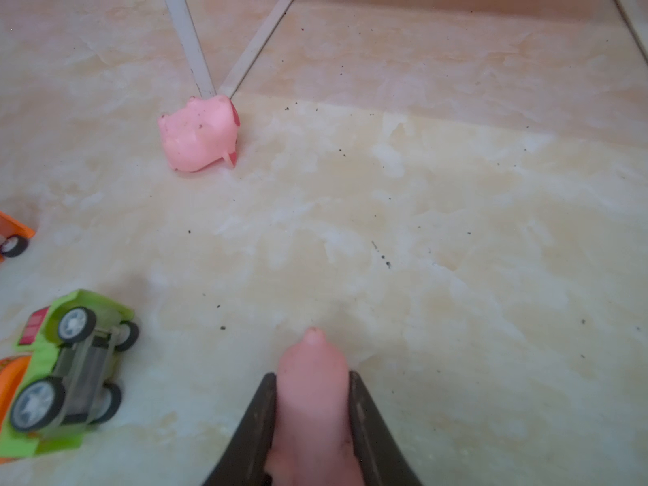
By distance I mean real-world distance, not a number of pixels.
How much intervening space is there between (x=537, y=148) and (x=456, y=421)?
0.145 meters

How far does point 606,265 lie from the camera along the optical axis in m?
0.128

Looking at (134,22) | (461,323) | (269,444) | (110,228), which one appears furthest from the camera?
(134,22)

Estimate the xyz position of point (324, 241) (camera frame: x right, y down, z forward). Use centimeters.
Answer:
(0.0, -0.1, 13.5)

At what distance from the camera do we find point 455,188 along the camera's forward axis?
5.83 inches

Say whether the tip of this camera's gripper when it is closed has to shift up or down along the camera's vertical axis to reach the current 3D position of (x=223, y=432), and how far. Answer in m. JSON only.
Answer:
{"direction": "down", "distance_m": 0.018}

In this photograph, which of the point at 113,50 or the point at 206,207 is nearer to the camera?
the point at 206,207

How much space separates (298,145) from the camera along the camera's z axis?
164 millimetres

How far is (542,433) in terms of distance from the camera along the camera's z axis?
10.1 cm

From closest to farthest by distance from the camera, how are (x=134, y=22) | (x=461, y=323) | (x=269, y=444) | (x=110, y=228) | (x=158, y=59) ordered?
(x=269, y=444) → (x=461, y=323) → (x=110, y=228) → (x=158, y=59) → (x=134, y=22)

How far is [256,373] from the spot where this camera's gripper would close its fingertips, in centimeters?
2.4

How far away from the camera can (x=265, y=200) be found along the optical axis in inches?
5.74

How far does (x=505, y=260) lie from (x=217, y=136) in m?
0.150

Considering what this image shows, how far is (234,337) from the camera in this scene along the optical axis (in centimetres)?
11.4

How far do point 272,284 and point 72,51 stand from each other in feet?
0.914

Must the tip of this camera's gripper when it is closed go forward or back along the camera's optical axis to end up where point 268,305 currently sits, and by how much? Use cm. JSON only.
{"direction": "forward", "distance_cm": 2.4}

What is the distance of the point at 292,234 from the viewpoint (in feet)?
0.448

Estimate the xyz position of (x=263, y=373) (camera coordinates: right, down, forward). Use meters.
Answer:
(-0.024, 0.048, 0.109)

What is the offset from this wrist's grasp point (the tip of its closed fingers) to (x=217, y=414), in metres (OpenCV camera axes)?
(-0.034, 0.014, 0.006)

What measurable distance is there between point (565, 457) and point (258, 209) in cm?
14.9

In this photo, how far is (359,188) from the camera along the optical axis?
14.9 centimetres

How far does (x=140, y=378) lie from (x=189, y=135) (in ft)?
0.347

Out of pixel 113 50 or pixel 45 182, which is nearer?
pixel 45 182

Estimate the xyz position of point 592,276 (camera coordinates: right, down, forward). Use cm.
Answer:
(11.7, 1.4, 12.6)

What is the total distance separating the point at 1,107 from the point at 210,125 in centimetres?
19.4

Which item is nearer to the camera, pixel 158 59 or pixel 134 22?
pixel 158 59

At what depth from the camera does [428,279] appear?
12.6 cm
